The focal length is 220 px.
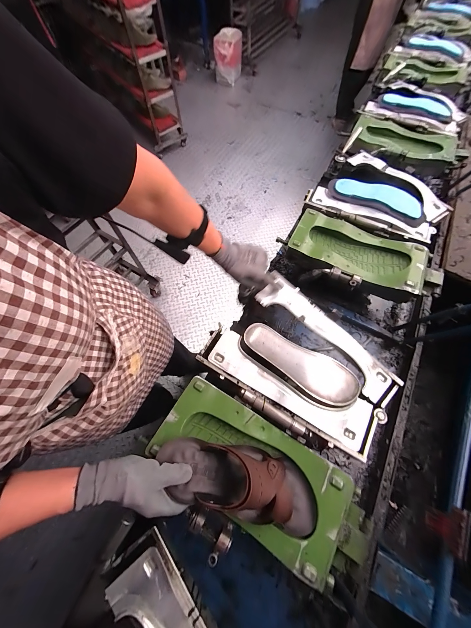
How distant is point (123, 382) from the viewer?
0.387 meters

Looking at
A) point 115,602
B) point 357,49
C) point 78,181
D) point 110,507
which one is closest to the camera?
point 78,181

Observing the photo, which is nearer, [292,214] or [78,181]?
[78,181]

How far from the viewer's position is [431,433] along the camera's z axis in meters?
1.149

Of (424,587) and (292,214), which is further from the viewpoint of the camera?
(292,214)

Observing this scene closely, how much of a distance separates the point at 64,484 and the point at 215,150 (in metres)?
2.506

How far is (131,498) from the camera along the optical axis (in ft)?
1.073

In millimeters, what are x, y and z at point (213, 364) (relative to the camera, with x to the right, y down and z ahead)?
(-48, 113, 498)

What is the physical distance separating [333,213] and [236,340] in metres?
0.498

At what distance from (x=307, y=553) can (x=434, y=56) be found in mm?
1943

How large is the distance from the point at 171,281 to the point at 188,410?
1.215 metres

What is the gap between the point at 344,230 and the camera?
0.655 meters

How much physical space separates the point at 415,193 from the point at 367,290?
1.241 feet

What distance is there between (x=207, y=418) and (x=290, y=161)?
2327mm

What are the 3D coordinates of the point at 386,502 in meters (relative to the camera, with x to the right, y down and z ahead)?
(0.354, 0.443, 0.525)

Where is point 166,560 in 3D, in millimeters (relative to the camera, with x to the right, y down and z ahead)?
(-116, 414, 376)

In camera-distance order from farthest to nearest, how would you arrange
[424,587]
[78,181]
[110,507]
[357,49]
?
[357,49] → [110,507] → [424,587] → [78,181]

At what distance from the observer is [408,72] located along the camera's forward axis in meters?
1.008

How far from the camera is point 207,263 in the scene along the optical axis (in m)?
1.600

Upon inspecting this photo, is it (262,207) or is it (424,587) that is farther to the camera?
(262,207)

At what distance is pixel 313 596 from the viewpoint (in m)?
0.459

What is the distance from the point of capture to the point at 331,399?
452 mm

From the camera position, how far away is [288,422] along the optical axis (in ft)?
1.440
